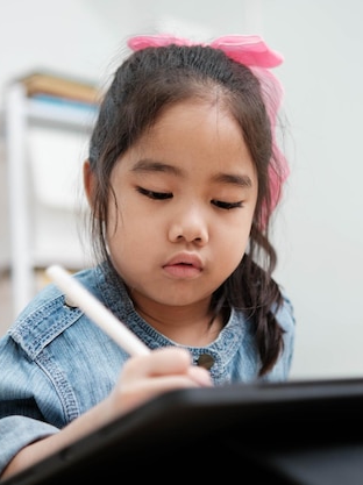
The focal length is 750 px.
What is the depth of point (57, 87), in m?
1.810
